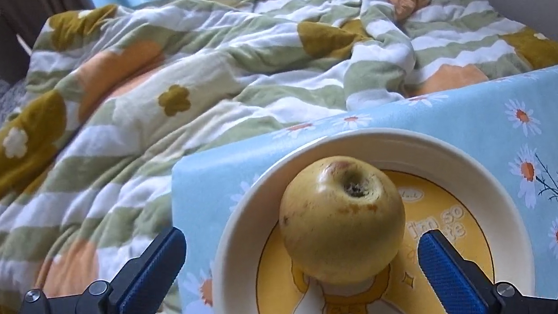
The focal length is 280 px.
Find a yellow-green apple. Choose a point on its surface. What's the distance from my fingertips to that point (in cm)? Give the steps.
Where the fingertips would meet: at (302, 223), depth ≈ 13.1 cm
Yellow-green apple: at (343, 222), depth ≈ 12.1 cm
Ahead = object depth - fingertip depth = 12.1 - 13.1 = -1.0 cm
Right of the fingertips ≈ 1.9 cm
Down from the fingertips ≈ -0.3 cm
Straight-line distance = sqrt(ahead^2 + right^2 + down^2) = sqrt((-1.0)^2 + 1.9^2 + (-0.3)^2) = 2.2 cm
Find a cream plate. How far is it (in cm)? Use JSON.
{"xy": [516, 235], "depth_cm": 13.6}
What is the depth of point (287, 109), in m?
0.461
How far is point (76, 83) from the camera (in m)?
0.458
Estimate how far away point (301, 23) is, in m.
0.583
